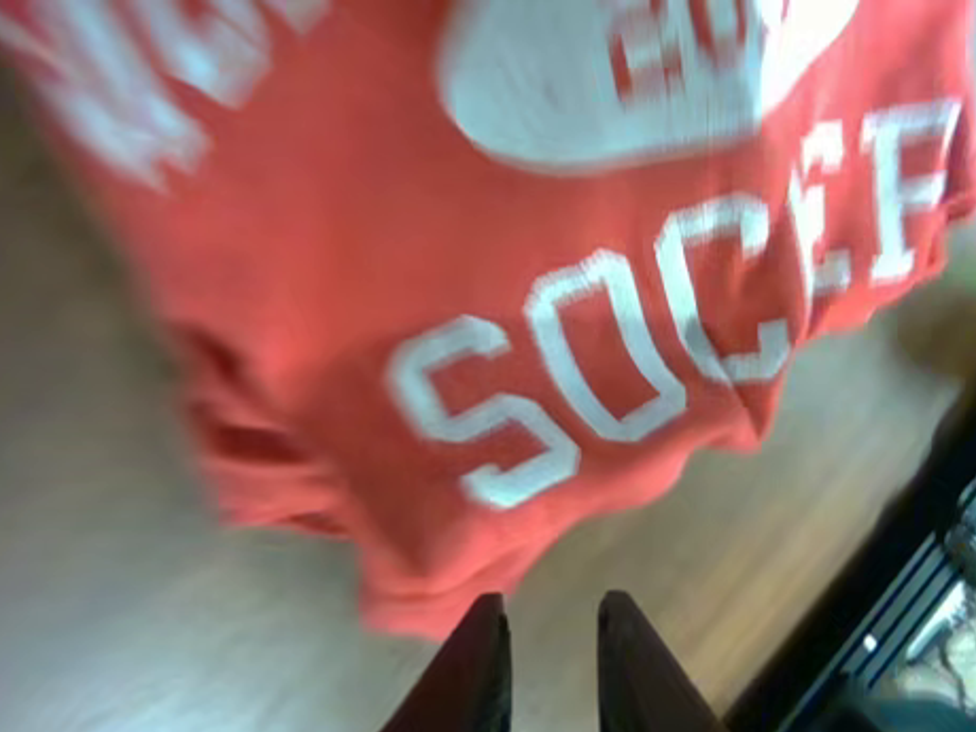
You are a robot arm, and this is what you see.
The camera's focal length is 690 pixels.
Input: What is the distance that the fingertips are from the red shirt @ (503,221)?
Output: 11 centimetres
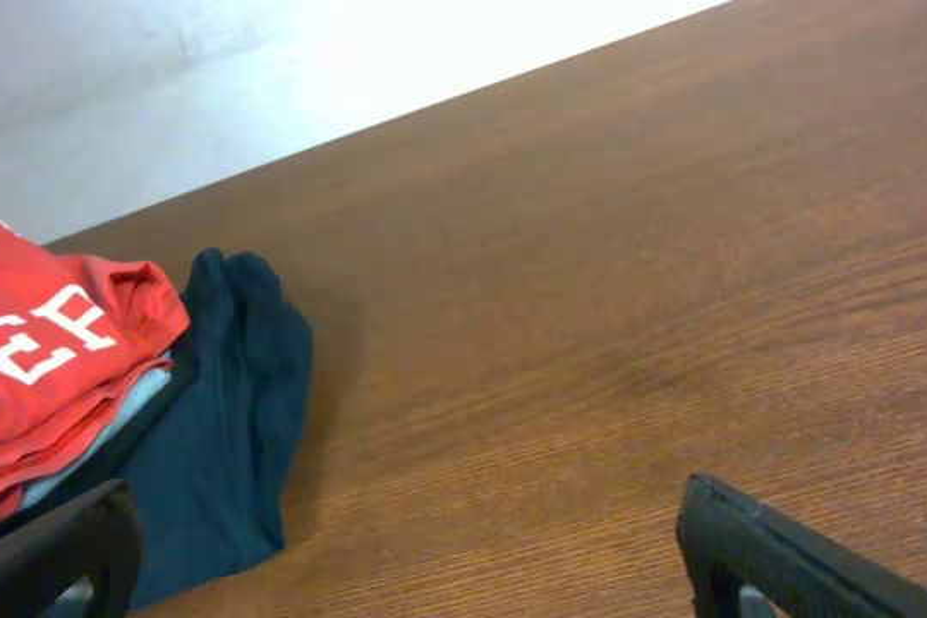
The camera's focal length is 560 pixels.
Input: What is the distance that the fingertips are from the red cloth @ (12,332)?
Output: 28 centimetres
